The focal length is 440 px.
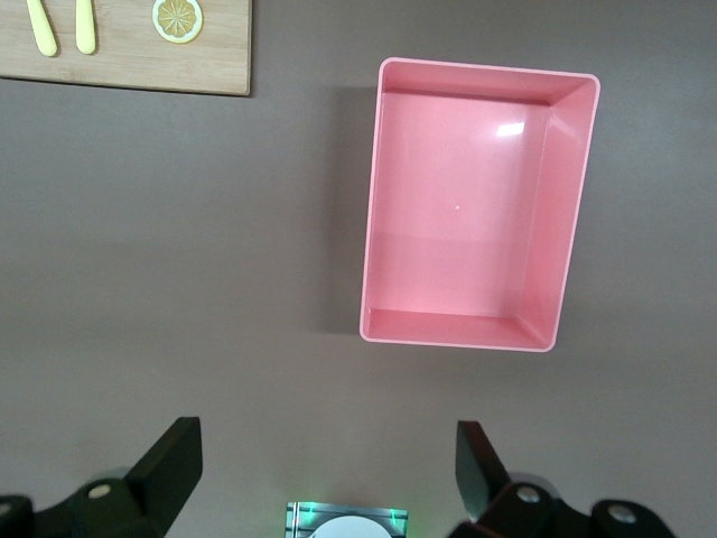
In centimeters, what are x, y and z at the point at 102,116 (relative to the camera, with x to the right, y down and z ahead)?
(-33.2, -19.9, 55.2)

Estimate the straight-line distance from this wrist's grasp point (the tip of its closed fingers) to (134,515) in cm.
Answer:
7.5

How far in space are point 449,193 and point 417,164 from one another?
0.191ft

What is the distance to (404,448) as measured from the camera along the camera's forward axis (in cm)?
65.9

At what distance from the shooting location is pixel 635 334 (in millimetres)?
613

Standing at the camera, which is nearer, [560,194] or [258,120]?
[560,194]

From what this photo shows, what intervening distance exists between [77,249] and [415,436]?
1.809 ft

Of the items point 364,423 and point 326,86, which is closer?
point 326,86

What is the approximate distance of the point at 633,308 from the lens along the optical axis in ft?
1.98

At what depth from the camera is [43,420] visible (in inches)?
25.52

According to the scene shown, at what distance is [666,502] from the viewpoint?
2.207 ft

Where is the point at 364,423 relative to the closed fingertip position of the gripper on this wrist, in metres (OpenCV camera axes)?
(0.016, 0.169, 0.486)

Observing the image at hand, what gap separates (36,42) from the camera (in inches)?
20.65

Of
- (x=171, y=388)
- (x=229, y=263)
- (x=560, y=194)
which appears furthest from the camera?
(x=171, y=388)

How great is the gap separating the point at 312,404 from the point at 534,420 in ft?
1.10

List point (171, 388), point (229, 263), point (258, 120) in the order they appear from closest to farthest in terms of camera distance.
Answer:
point (258, 120) → point (229, 263) → point (171, 388)

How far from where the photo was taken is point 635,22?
1.715ft

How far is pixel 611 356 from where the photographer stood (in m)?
0.62

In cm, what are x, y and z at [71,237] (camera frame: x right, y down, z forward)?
(-39.6, -4.6, 58.7)

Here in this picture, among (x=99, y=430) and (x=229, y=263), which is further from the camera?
(x=99, y=430)

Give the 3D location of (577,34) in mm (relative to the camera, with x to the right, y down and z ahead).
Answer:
(265, -290, 526)

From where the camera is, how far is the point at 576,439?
65.1 cm

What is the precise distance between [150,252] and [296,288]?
20.5 cm

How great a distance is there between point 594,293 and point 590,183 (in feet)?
0.50

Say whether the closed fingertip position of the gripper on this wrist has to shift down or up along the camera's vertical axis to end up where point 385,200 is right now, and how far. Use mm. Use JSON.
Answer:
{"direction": "up", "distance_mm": 154}

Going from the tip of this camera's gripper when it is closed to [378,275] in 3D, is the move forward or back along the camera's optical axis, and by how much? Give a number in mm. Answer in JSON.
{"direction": "forward", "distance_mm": 440}

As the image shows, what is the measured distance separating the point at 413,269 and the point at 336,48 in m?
0.30
